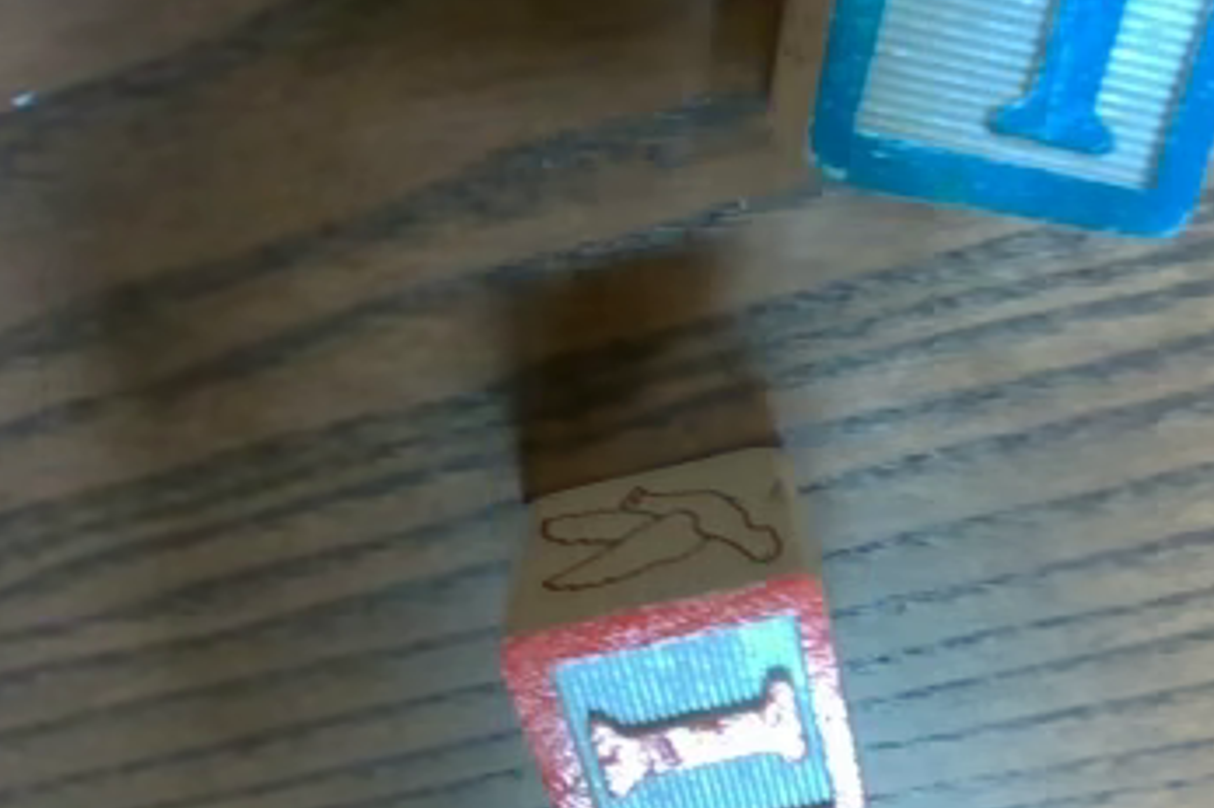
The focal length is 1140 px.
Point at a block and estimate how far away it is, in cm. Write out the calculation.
Location: (666, 655)
Edge pixels: (514, 703), (832, 632)
Apparent size = √((832 − 514)² + (703 − 632)²) = 326 px
Physical size ≈ 3.0 cm
Distance = focal length × physical size / apparent size = 1140 × 3.0 / 326 = 10.5 cm
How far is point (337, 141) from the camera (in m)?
0.108
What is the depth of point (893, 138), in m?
0.082
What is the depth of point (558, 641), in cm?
10.2
